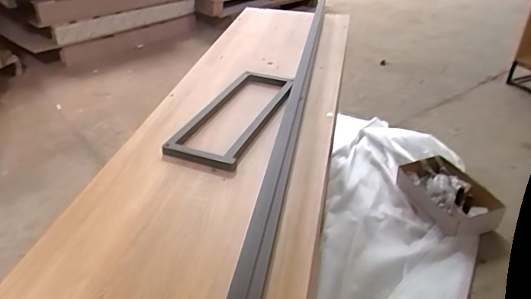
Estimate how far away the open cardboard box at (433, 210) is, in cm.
171.3
